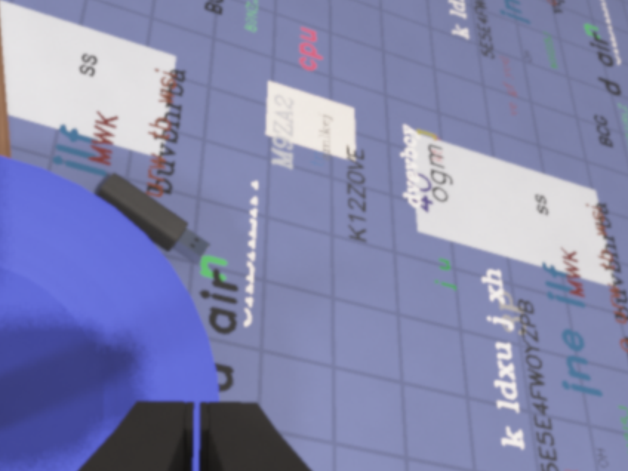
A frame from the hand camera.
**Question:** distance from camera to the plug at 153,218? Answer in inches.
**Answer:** 12.9

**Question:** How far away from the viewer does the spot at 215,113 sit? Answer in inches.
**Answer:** 15.3

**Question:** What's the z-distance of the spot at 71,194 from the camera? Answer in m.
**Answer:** 0.310

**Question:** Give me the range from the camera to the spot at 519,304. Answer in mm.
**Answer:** 416

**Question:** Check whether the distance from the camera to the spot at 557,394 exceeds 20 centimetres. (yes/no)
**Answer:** Yes.

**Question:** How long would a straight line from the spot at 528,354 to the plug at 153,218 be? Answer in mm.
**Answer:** 189

